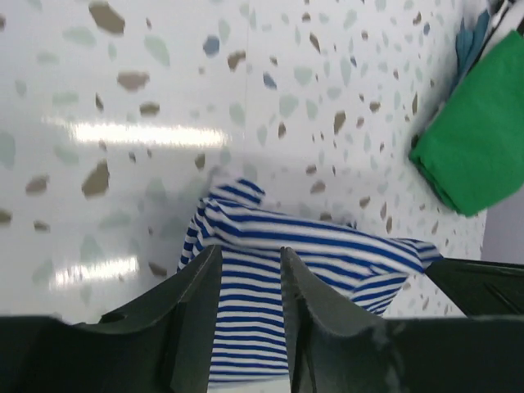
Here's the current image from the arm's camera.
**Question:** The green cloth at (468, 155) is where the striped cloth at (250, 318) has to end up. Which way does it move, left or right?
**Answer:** right

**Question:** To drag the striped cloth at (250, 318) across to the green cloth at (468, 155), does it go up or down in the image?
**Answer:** up

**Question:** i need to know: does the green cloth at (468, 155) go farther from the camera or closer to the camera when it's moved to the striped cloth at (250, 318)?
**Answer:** closer

